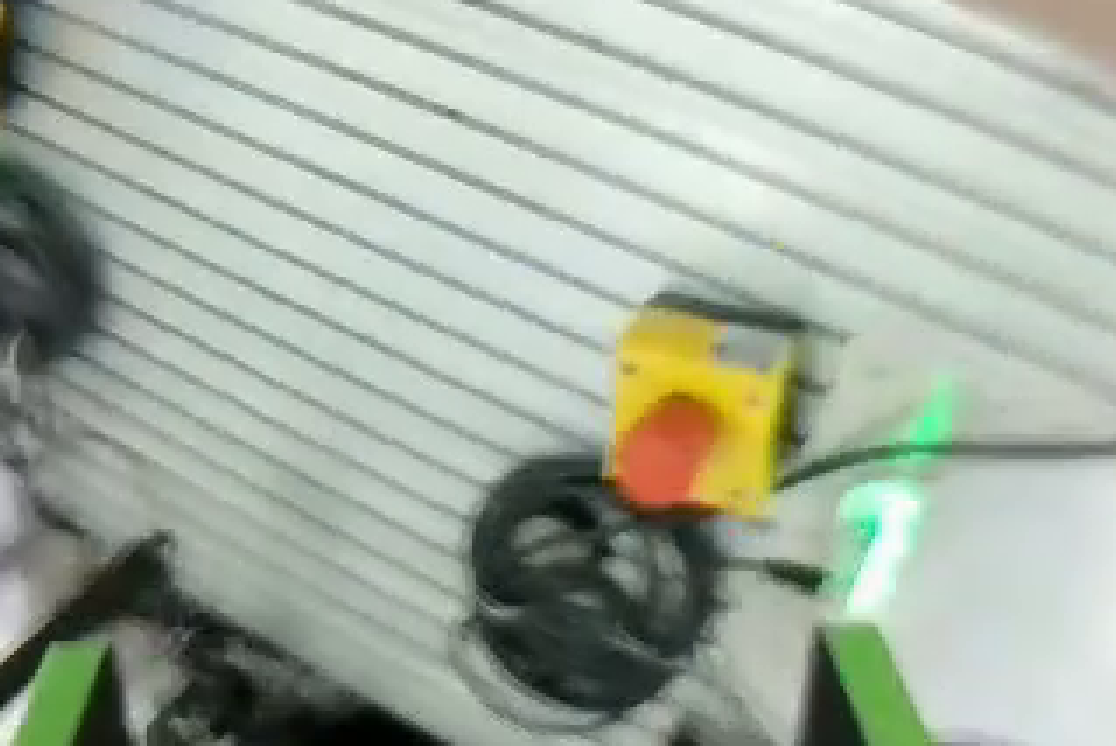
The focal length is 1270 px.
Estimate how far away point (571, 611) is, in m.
0.677
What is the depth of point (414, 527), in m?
0.757
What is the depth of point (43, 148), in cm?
77.1
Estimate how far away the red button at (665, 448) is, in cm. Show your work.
Actual span ≈ 5.1 cm
Opposite edges: (641, 507), (687, 397)
Apparent span = sqrt((687 - 641)^2 + (507 - 397)^2) = 119 px
Depth = focal length * actual span / apparent span = 1270 * 5.1 / 119 = 54.4 cm
